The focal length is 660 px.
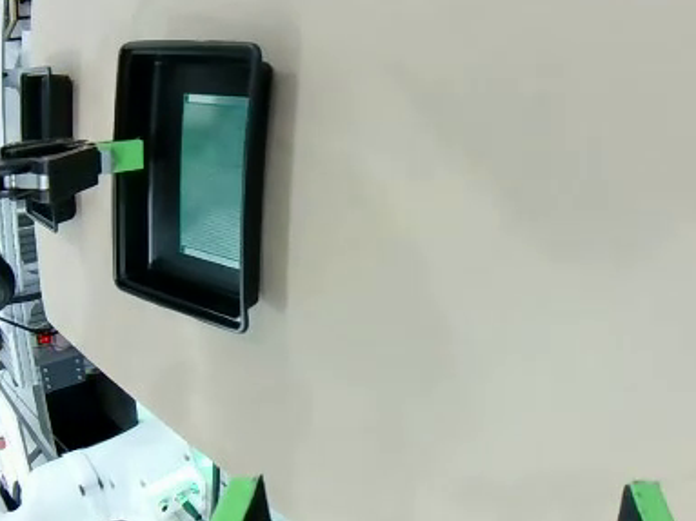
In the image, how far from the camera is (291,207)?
42.2 centimetres

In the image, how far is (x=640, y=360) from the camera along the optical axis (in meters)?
0.26

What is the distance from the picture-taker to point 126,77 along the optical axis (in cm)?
46.4

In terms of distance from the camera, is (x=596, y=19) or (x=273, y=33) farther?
(x=273, y=33)

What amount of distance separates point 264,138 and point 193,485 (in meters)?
0.63

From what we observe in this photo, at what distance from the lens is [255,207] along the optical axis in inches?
17.13

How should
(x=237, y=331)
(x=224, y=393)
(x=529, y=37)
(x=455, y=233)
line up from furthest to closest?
1. (x=224, y=393)
2. (x=237, y=331)
3. (x=455, y=233)
4. (x=529, y=37)

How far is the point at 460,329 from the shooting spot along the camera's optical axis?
0.34 m

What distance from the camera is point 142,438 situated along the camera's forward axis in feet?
2.96

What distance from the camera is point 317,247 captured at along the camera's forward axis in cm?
40.9

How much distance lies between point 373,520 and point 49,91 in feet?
1.83

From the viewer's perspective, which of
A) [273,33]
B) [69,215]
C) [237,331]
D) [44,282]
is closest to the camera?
[273,33]

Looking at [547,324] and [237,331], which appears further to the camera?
[237,331]

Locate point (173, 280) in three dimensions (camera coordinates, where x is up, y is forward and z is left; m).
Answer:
(-0.015, 0.517, 0.142)

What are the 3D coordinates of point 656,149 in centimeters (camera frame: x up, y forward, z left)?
(4.7, 24.1, -12.4)

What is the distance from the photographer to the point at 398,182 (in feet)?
1.15

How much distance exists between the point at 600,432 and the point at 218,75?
34.2 centimetres

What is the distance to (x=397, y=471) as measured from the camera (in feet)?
1.28

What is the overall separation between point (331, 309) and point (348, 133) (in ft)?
0.36

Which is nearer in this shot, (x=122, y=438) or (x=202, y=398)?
(x=202, y=398)

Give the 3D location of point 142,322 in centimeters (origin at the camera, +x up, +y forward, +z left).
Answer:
(-5.8, 62.9, 20.6)

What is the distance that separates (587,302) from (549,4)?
13.6cm

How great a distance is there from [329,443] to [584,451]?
0.651 ft
